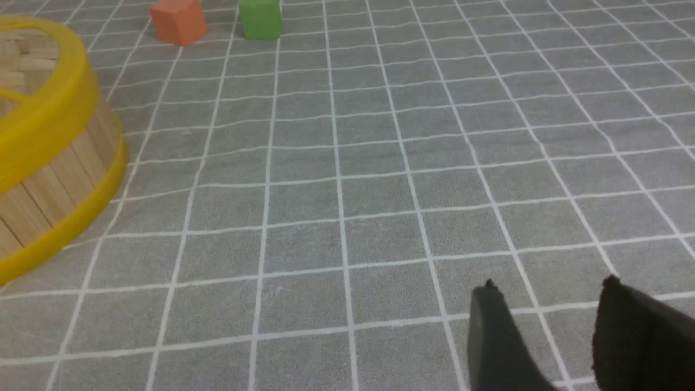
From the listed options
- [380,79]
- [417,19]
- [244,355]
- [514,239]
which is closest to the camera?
[244,355]

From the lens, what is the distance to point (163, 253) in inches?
11.66

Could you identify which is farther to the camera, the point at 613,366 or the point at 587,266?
the point at 587,266

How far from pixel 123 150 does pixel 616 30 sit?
0.446m

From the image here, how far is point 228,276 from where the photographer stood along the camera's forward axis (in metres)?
0.281

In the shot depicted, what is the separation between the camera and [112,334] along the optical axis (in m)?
0.257

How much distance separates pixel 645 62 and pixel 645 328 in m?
0.410

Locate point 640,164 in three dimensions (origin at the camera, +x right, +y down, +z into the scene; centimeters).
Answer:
(18.9, -2.7, 33.1)

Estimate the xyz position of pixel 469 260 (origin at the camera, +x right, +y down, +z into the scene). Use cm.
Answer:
(6.4, 3.2, 28.0)

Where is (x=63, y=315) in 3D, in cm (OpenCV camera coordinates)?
(-15.9, 6.0, 26.8)

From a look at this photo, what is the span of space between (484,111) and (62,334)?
0.316 metres

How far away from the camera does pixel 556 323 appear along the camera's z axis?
0.248 metres

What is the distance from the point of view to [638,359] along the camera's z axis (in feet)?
0.295

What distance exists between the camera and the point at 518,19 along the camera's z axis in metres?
0.495

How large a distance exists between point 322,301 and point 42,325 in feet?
0.491

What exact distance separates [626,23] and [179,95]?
423mm

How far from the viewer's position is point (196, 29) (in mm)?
500

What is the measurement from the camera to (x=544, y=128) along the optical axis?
365 millimetres

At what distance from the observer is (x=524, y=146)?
35.1cm

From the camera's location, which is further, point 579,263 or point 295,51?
point 295,51

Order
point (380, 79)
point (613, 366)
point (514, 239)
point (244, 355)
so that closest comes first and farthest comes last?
1. point (613, 366)
2. point (244, 355)
3. point (514, 239)
4. point (380, 79)

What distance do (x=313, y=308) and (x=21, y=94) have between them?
206 mm

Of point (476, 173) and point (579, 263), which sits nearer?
point (579, 263)
